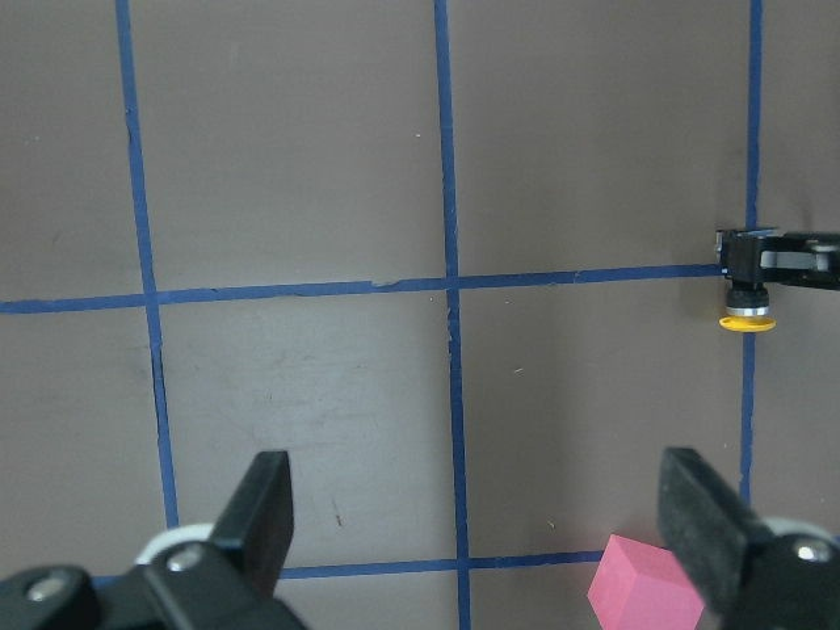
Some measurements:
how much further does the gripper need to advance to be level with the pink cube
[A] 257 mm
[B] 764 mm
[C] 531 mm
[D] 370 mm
[A] 257 mm
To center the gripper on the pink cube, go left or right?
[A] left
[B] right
[B] right
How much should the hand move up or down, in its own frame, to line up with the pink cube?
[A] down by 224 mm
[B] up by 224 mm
[A] down by 224 mm
